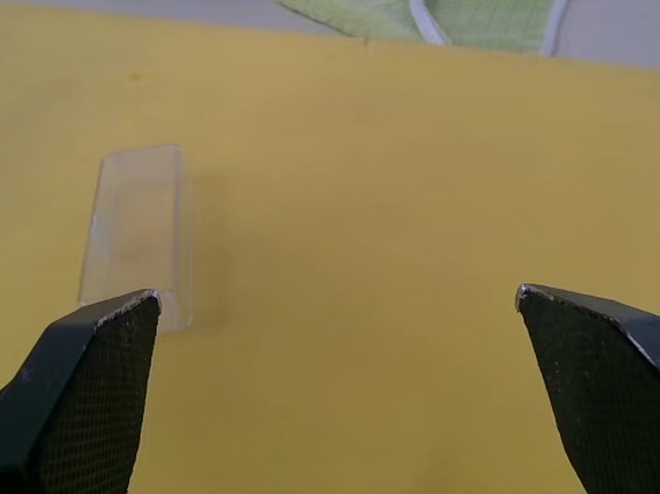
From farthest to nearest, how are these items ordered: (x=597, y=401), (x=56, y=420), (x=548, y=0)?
(x=548, y=0), (x=597, y=401), (x=56, y=420)

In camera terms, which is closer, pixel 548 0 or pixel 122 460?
pixel 122 460

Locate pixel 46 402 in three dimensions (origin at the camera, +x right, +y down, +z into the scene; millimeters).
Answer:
(-32, 18, 58)

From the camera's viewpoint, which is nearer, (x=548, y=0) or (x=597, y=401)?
(x=597, y=401)

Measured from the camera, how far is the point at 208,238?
20.6 cm

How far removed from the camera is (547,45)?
31.7cm

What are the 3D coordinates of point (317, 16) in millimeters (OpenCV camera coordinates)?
(-9, -162, 377)

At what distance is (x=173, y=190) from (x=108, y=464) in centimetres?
15.6

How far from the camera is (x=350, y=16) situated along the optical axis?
0.359 meters

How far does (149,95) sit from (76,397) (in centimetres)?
26.7

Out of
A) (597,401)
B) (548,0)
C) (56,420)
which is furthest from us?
(548,0)

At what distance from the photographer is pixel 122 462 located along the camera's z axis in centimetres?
7.6

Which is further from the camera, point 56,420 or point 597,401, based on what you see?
point 597,401

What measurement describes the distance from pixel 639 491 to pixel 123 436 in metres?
0.071

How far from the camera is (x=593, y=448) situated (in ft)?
0.264

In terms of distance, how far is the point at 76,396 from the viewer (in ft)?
0.203

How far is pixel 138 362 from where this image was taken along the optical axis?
88mm

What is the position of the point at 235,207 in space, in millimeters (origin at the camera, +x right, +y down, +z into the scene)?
(-39, -17, 220)

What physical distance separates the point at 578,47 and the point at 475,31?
6.2 centimetres

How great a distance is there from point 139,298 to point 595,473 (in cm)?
7.8

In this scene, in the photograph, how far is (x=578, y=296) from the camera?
9.2 centimetres

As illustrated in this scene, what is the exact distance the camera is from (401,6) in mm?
355
